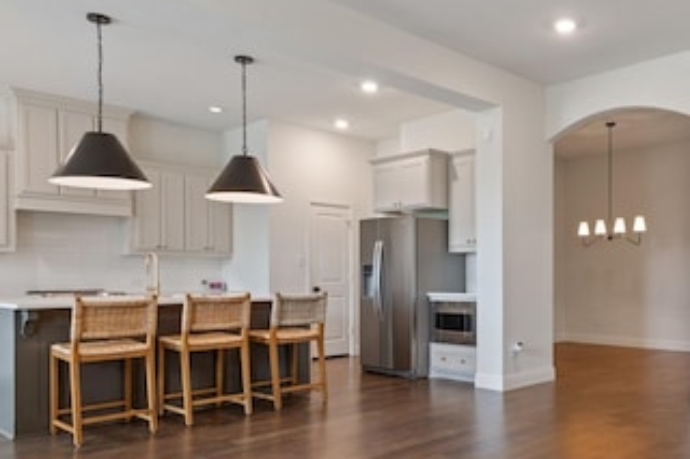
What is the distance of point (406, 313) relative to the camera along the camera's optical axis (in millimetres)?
6718

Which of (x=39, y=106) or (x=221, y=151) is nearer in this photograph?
(x=39, y=106)

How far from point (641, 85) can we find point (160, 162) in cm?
547

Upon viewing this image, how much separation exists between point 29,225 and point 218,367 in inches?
133

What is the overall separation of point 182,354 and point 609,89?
4259 mm

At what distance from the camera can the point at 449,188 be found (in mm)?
7099

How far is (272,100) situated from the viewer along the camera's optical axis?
23.6 ft

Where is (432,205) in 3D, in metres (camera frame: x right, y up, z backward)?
(1.00, 0.26, -7.03)

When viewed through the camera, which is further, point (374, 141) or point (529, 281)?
point (374, 141)

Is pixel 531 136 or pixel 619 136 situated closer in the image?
pixel 531 136

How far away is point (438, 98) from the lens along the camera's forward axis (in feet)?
18.3

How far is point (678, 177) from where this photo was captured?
8.38 m

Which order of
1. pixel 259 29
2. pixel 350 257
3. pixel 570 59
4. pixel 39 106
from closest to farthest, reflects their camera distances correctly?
1. pixel 259 29
2. pixel 570 59
3. pixel 39 106
4. pixel 350 257

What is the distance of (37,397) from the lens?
4.69m

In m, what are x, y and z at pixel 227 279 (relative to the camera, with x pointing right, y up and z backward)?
(-1.46, -0.69, -8.72)

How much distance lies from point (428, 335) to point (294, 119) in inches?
123

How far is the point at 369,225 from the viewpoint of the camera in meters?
7.32

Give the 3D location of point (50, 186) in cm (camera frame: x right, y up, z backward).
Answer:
(-286, 38, -722)

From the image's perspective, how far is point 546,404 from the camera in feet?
15.8

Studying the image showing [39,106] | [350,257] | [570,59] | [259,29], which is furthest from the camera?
[350,257]

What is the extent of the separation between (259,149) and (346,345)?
274 cm

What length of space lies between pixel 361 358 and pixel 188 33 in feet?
13.4

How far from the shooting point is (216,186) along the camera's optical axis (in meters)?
5.67
